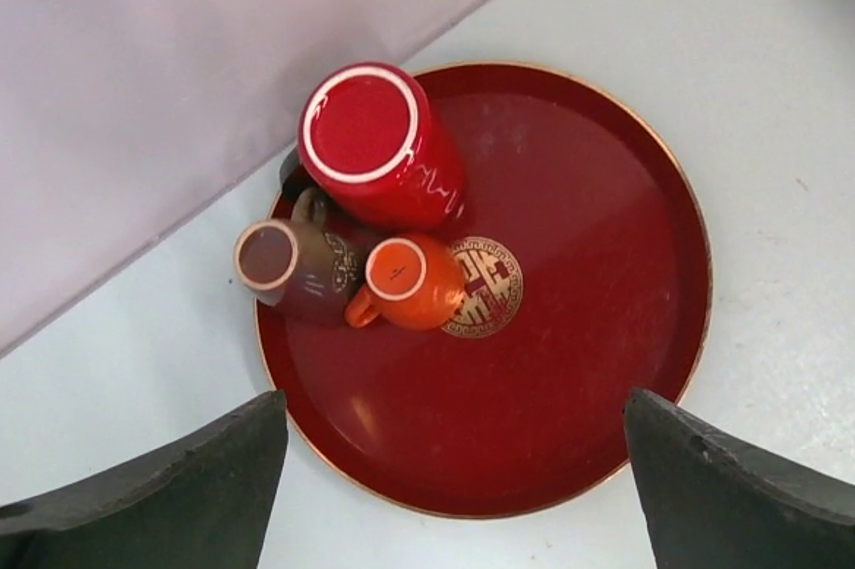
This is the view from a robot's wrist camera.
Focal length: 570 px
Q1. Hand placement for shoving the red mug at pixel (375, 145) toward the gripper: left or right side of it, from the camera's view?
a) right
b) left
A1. b)

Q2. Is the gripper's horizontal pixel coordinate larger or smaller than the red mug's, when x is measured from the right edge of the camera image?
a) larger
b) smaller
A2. b)

